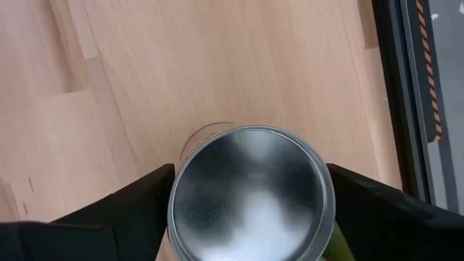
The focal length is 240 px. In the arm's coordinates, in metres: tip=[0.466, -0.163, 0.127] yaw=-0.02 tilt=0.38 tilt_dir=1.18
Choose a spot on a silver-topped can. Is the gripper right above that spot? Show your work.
Silver-topped can: at (252, 195)
Going straight down, the gripper lands at: (253, 172)
Error right in the picture: about -0.003 m
Error up in the picture: about -0.008 m
Picture right, in the arm's axes = (cos(yaw), sin(yaw)) = (cos(-0.02), sin(-0.02)) = (1.000, -0.020)
Picture up, in the arm's axes = (-sin(yaw), cos(yaw)) = (0.020, 1.000)
Move = error right * picture right + error up * picture up = -0.003 * (1.000, -0.020) + (-0.008) * (0.020, 1.000) = (-0.003, -0.008) m
Target = tip + move = (0.466, -0.163) + (-0.003, -0.008) = (0.463, -0.171) m
Length of the move = sqrt((-0.003)^2 + (-0.008)^2) = 0.009 m
Lined up (within 0.02 m)? 0.009 < 0.02, so yes
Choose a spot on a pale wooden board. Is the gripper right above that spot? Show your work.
Pale wooden board: at (217, 65)
Going straight down, the gripper lands at: (253, 172)
Error right in the picture: about -0.009 m
Error up in the picture: about 0.070 m
Picture right, in the arm's axes = (cos(yaw), sin(yaw)) = (cos(-0.02), sin(-0.02)) = (1.000, -0.020)
Picture up, in the arm's axes = (-sin(yaw), cos(yaw)) = (0.020, 1.000)
Move = error right * picture right + error up * picture up = -0.009 * (1.000, -0.020) + 0.070 * (0.020, 1.000) = (-0.008, 0.070) m
Target = tip + move = (0.466, -0.163) + (-0.008, 0.070) = (0.458, -0.093) m
Length of the move = sqrt((-0.008)^2 + 0.070^2) = 0.070 m
Lined up (within 0.02 m)? 0.070 >= 0.02, so no
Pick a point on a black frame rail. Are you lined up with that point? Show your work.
Black frame rail: at (406, 94)
Going straight down, the gripper lands at: (253, 172)
Error right in the picture: about 0.189 m
Error up in the picture: about 0.057 m
Picture right, in the arm's axes = (cos(yaw), sin(yaw)) = (cos(-0.02), sin(-0.02)) = (1.000, -0.020)
Picture up, in the arm's axes = (-sin(yaw), cos(yaw)) = (0.020, 1.000)
Move = error right * picture right + error up * picture up = 0.189 * (1.000, -0.020) + 0.057 * (0.020, 1.000) = (0.190, 0.053) m
Target = tip + move = (0.466, -0.163) + (0.190, 0.053) = (0.656, -0.110) m
Length of the move = sqrt(0.190^2 + 0.053^2) = 0.197 m
Lined up (within 0.02 m)? 0.197 >= 0.02, so no
